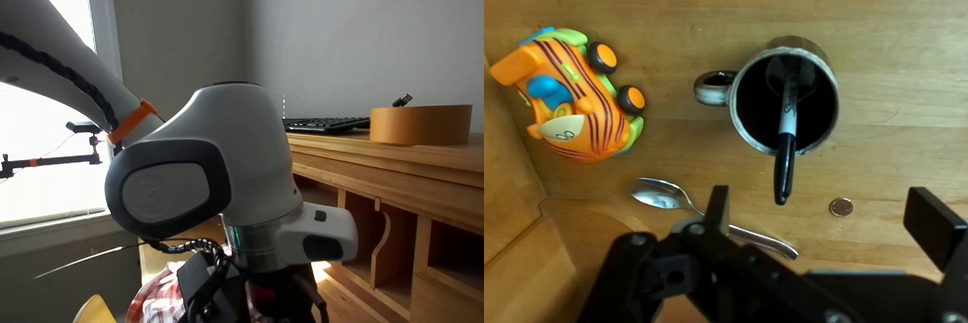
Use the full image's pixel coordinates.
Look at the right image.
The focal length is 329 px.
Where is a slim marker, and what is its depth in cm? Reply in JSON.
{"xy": [786, 139], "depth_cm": 22.6}
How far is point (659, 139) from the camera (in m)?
0.346
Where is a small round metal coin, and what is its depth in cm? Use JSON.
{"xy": [841, 206], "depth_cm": 35.3}
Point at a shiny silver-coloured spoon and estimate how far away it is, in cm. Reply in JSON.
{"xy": [658, 194], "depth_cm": 36.3}
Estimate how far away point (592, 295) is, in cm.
8.5
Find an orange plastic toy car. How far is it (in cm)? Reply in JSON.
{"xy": [583, 107], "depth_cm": 27.4}
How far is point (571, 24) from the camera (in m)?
0.300
